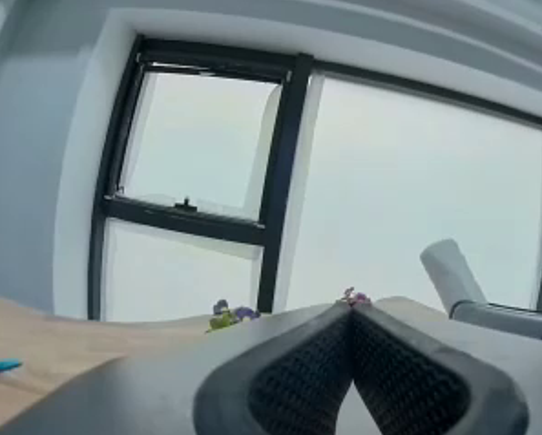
Q1. Based on this photo, what's the distance between pixel <524, 258> and pixel <380, 53>? Use cm. Format: JSON
A1. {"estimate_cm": 143.6}

Q2. Checking: how far is the white cylinder from my camera right now? Use cm. Format: JSON
A2. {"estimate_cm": 16.6}

